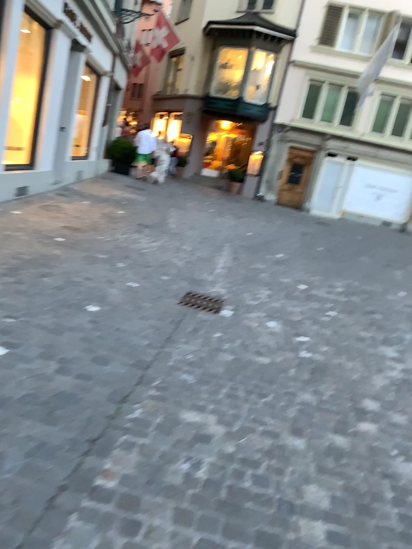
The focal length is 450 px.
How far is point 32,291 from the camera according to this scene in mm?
3354

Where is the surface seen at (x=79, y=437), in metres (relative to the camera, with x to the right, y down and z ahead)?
(-0.54, 0.72, 1.94)

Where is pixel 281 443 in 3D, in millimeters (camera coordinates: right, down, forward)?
(364, 843, 2184)

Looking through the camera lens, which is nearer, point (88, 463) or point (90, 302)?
point (88, 463)

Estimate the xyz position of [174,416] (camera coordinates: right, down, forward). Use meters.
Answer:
(-0.16, 0.73, 2.26)

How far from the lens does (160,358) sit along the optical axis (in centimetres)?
285

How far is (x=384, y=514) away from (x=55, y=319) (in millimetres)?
2164

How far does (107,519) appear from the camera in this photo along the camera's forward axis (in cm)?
157

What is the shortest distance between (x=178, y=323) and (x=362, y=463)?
1691 millimetres

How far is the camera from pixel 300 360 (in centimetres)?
323

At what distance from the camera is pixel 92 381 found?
2383 mm

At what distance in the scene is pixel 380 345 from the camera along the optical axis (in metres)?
3.73

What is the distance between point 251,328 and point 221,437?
5.30 feet

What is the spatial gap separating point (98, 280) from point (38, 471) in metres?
2.35

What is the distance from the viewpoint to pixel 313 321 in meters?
4.15

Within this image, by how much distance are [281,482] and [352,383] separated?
1.24 m

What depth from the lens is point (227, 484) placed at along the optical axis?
6.02 ft

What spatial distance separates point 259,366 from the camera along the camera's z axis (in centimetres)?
300

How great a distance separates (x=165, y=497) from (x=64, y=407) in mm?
682
